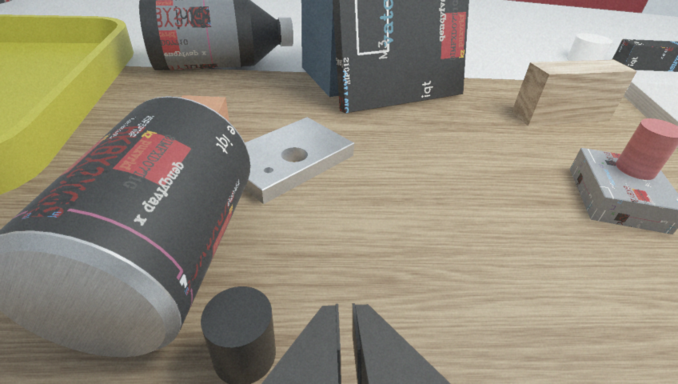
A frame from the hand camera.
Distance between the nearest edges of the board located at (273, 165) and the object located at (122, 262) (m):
0.011 meters
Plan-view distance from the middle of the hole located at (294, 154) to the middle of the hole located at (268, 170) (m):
0.026 meters
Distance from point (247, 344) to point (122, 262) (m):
0.053 meters
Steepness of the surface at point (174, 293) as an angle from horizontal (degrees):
79 degrees
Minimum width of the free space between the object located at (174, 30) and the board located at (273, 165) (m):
0.127 meters
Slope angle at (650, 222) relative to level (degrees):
90 degrees
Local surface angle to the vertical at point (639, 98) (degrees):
0 degrees
